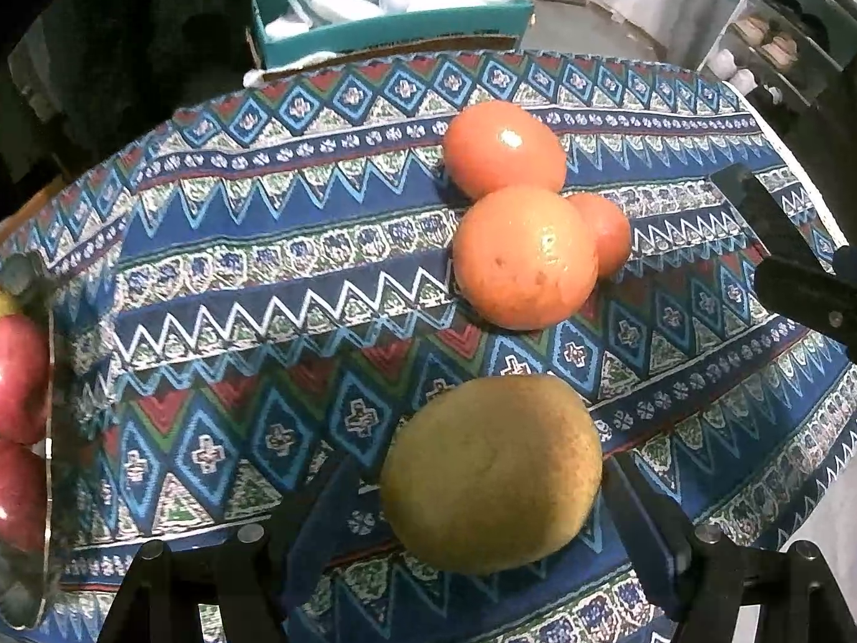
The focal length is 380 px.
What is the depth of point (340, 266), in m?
0.172
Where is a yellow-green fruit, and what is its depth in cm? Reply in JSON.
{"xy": [492, 477], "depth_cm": 9.4}
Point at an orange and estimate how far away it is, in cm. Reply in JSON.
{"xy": [523, 246], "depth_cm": 13.8}
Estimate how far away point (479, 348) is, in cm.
17.7
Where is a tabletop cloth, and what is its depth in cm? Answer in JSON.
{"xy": [257, 305], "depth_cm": 15.1}
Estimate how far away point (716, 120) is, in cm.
28.3
